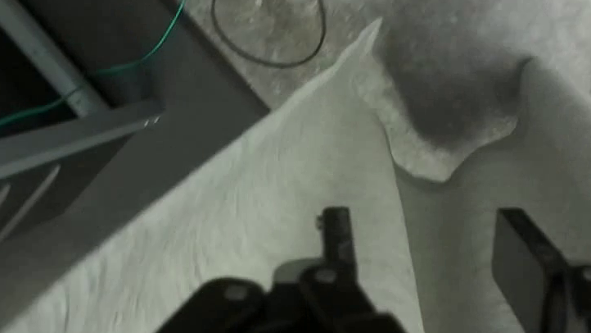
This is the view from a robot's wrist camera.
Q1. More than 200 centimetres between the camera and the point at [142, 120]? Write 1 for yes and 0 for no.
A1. 0

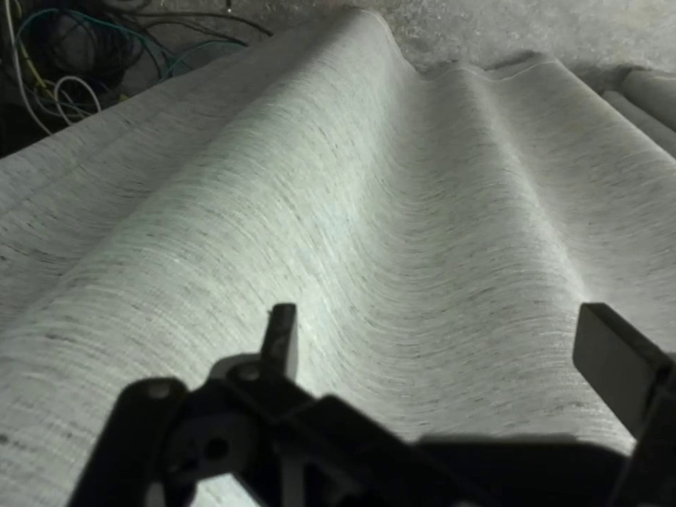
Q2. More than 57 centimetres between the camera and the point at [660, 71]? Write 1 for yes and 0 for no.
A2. 1

